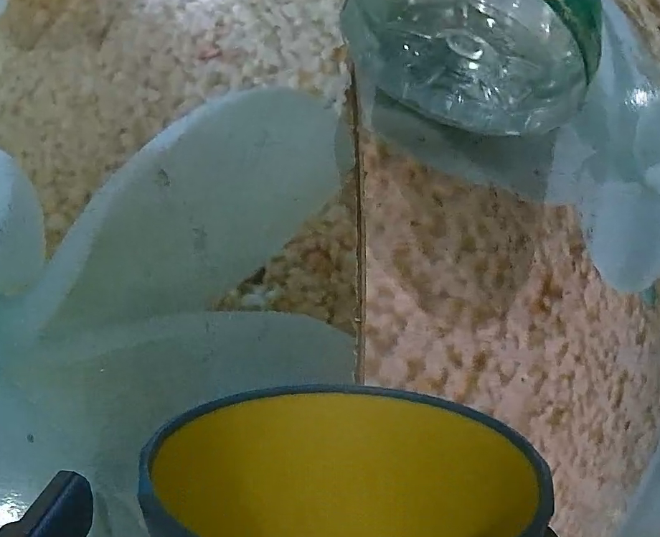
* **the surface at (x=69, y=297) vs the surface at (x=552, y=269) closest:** surface at (x=69, y=297)
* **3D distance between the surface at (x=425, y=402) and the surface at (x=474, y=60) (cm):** 8
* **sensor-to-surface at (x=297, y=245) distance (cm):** 12
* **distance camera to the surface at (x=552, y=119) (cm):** 10
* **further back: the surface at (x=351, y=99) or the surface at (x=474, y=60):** surface at (x=351, y=99)
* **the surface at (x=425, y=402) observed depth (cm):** 10
